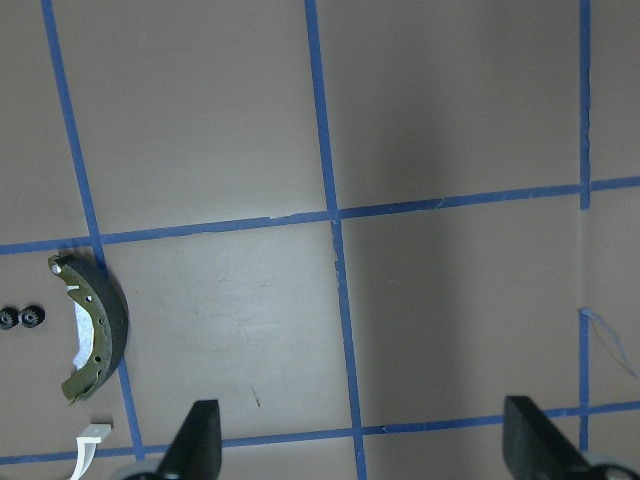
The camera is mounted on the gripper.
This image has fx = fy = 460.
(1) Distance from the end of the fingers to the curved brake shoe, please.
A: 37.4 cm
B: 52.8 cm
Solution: A: 37.4 cm
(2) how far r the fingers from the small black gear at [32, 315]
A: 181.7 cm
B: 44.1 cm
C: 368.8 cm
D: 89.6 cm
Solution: B: 44.1 cm
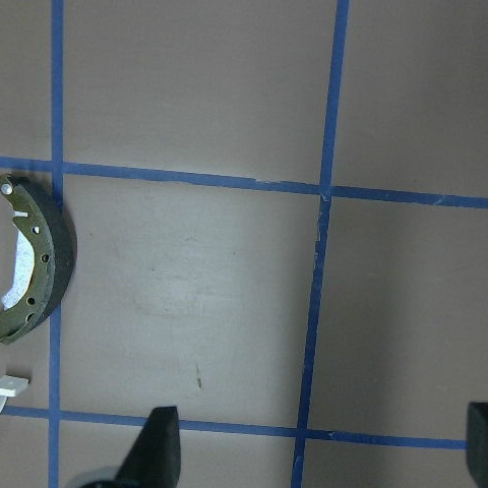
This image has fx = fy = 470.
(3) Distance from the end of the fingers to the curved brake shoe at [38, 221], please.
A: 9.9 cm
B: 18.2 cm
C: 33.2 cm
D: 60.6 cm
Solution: C: 33.2 cm
